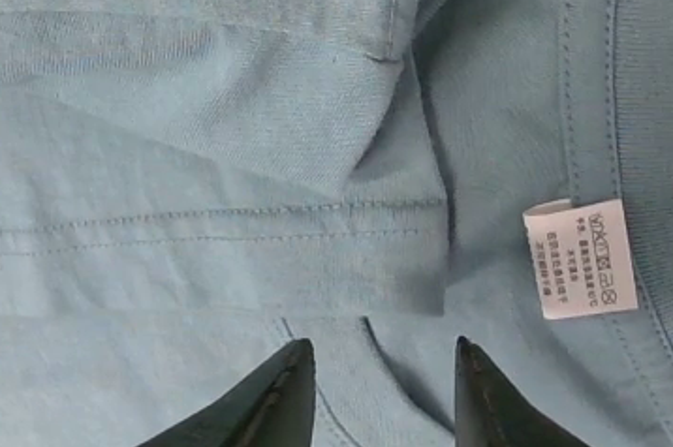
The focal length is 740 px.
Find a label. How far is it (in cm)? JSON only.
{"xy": [578, 243], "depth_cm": 16.0}
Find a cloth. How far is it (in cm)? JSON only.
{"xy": [194, 100], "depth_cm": 14.7}
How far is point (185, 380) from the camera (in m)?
0.212
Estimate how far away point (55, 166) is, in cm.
19.5
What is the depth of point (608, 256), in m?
0.160
